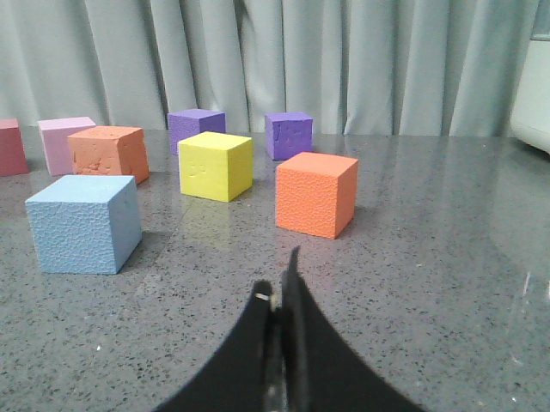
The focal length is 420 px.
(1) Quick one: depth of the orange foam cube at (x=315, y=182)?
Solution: Around 37 centimetres.
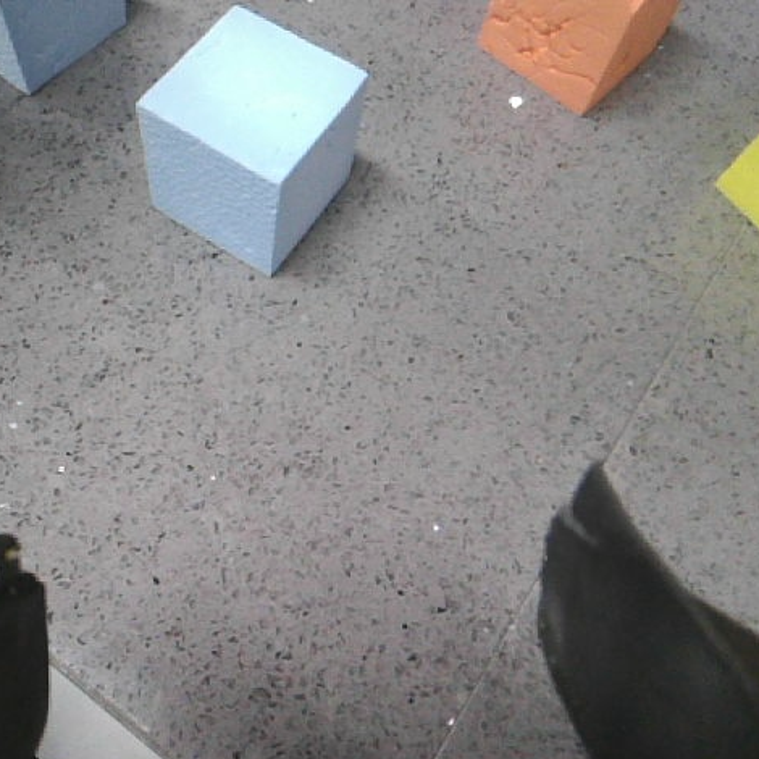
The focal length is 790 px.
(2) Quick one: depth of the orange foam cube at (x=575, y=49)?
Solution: Around 33 centimetres.
